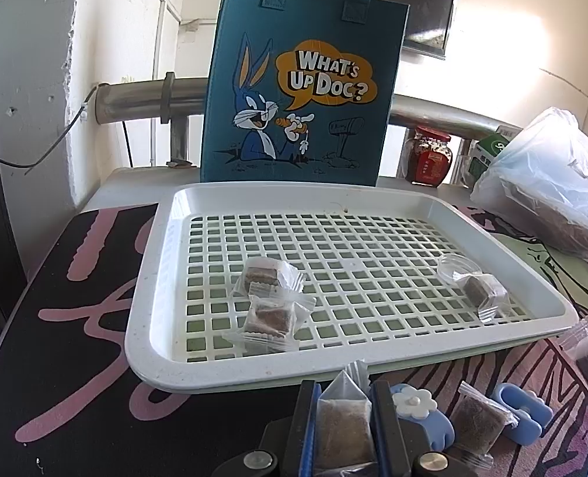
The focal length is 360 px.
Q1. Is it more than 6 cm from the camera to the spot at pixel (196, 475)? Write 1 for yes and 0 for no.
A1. 1

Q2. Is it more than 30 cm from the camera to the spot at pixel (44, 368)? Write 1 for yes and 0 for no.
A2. 0

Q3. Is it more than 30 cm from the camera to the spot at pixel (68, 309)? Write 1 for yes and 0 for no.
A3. 0

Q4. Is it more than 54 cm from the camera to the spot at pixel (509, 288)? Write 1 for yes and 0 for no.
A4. 0

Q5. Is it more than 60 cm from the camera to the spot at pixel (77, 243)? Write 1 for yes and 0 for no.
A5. 0

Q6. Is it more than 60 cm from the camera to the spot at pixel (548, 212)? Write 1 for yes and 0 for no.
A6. 0

